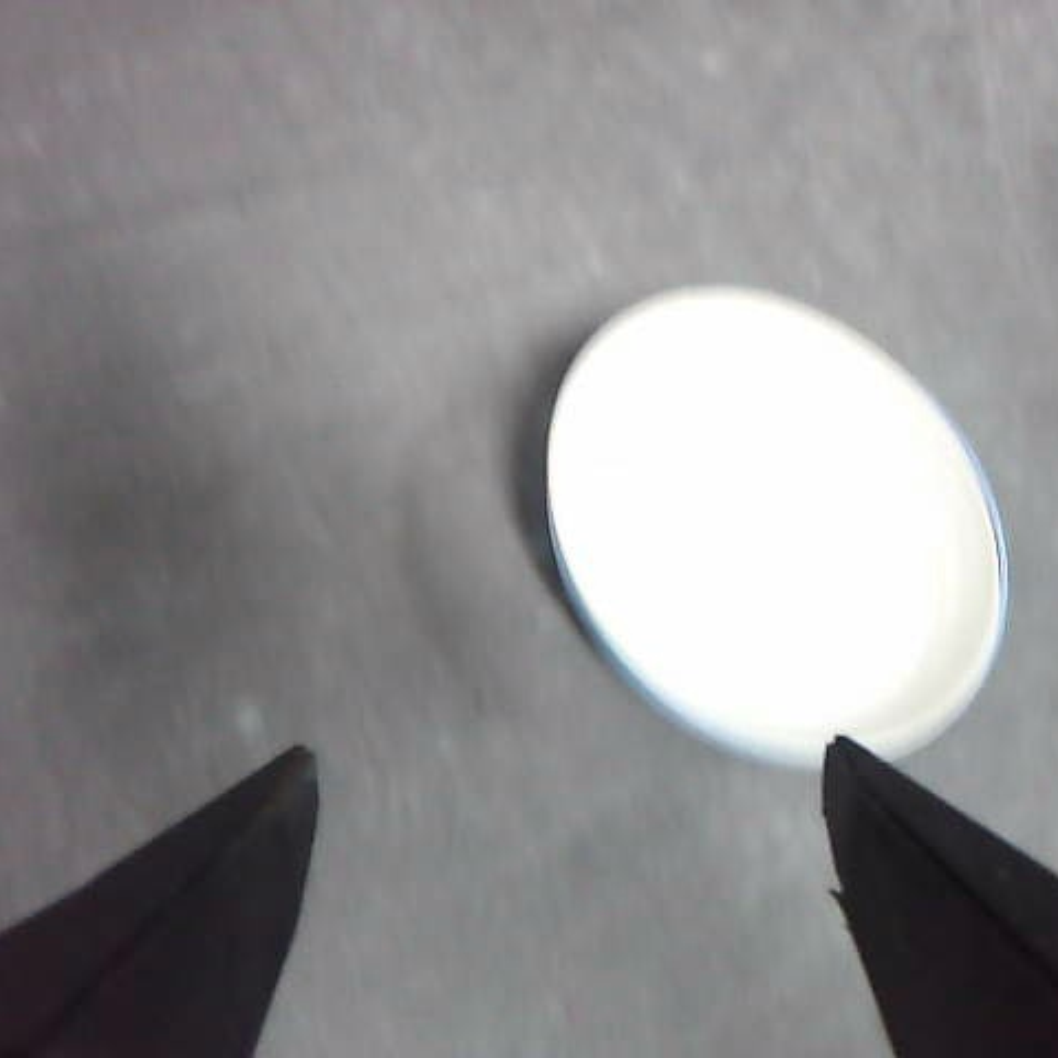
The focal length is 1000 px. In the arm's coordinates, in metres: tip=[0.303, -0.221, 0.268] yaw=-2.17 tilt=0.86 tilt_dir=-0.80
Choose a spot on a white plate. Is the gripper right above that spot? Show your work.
White plate: pixel (774, 523)
Where the gripper would land: (419, 953)
Error right in the image: about 0.140 m
Error up in the image: about 0.172 m
Image right, in the arm's axes = (cos(yaw), sin(yaw)) = (cos(-2.17), sin(-2.17)) = (-0.564, -0.826)
Image up, in the arm's axes = (-sin(yaw), cos(yaw)) = (0.826, -0.564)
Move = error right * image right + error up * image up = 0.140 * (-0.564, -0.826) + 0.172 * (0.826, -0.564) = (0.063, -0.213) m
New position = tip + move = (0.303, -0.221) + (0.063, -0.213) = (0.366, -0.434) m
Distance to move = sqrt(0.063^2 + (-0.213)^2) = 0.222 m
Lined up (within 0.02 m)? 0.222 >= 0.02, so no
